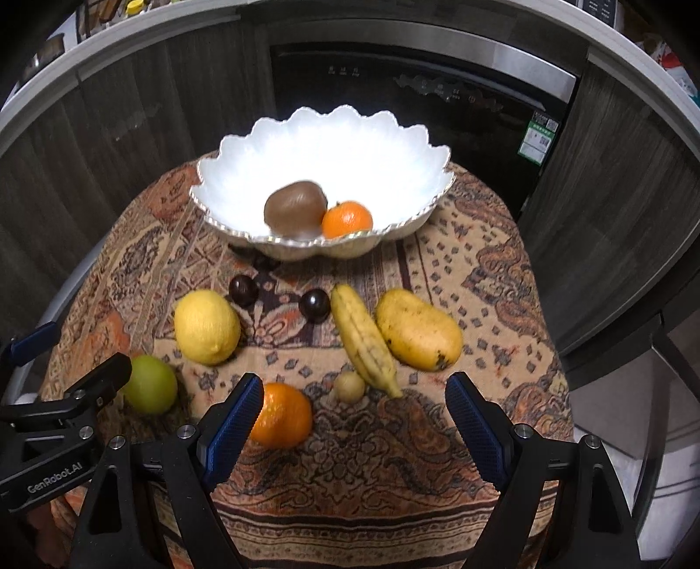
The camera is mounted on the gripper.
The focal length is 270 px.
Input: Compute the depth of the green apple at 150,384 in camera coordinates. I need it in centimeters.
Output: 15.1 cm
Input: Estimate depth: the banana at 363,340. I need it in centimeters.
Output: 18.9 cm
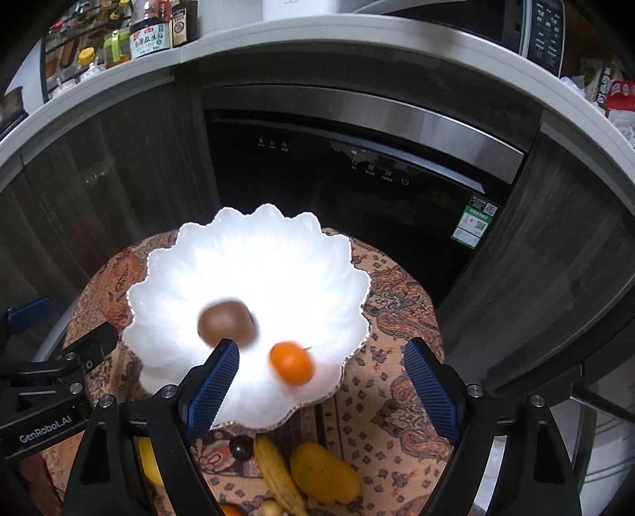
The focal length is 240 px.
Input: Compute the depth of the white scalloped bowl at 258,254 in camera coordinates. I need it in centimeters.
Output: 34.1 cm
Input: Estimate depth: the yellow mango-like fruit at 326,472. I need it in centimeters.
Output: 16.6 cm
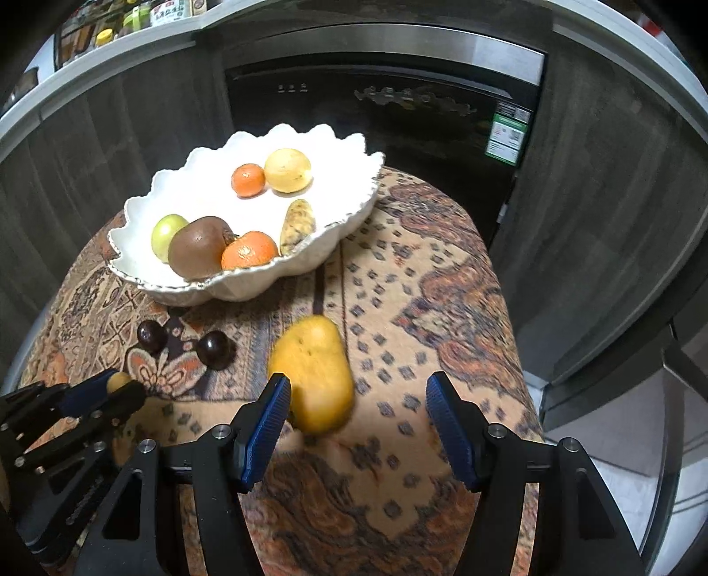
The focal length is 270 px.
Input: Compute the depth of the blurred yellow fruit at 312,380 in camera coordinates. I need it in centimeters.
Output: 14.2 cm
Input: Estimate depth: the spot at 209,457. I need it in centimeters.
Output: 6.1 cm
